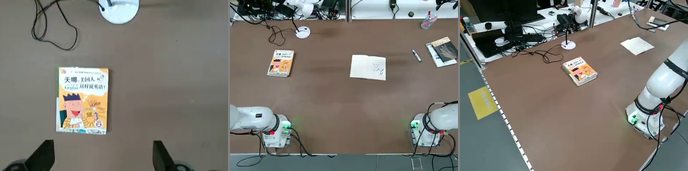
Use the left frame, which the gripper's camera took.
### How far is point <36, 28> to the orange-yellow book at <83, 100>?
12.3 inches

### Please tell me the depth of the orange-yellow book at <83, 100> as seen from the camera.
23.7 inches

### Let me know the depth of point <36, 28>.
24.1 inches

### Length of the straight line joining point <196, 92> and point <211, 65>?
4.3 inches

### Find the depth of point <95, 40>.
24.0 inches

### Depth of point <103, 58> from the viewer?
24.2 inches

